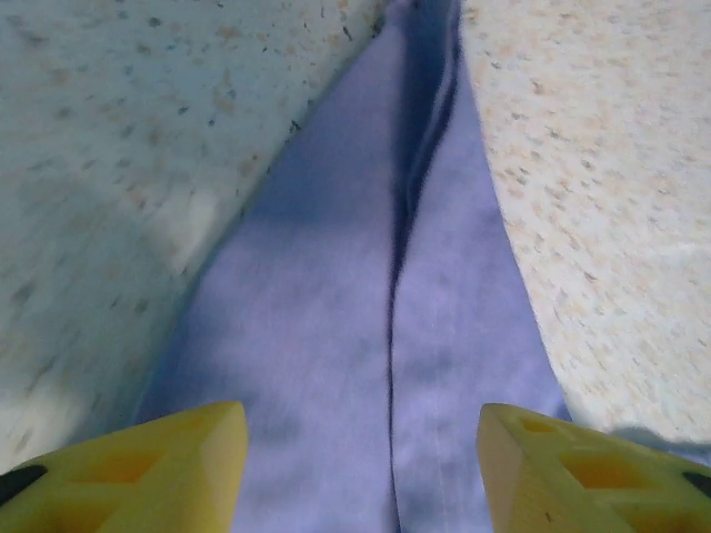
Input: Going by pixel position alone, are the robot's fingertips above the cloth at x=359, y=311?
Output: No.
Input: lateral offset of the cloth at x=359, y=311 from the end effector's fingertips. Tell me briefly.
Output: That's 0.1 centimeters to the left.
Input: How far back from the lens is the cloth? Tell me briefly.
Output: About 13.3 centimeters from the camera.
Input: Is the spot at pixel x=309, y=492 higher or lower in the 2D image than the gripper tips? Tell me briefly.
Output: In the 2D image, the spot at pixel x=309, y=492 appears lower than the gripper tips.
